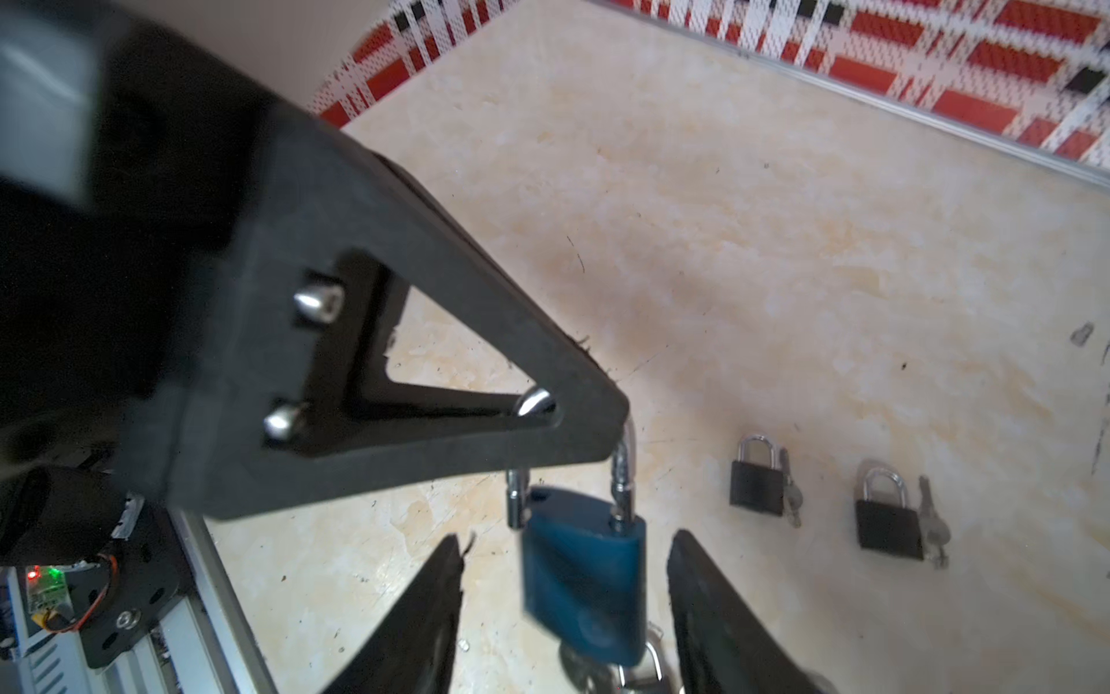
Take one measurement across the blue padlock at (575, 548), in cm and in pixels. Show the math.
Real size ≈ 3.1 cm
Edge pixels: (521, 555), (645, 540)
Size in the image = √((645 - 521)² + (555 - 540)²) = 125 px
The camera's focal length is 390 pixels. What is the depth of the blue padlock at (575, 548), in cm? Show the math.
Depth = focal length × real size / size in the image = 390 × 3.1 / 125 = 9.7 cm
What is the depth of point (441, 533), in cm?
28.6
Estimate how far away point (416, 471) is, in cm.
7.7
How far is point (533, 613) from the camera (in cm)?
10.0
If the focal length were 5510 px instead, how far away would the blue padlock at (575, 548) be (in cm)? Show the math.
Depth = focal length × real size / size in the image = 5510 × 3.1 / 125 = 136.6 cm
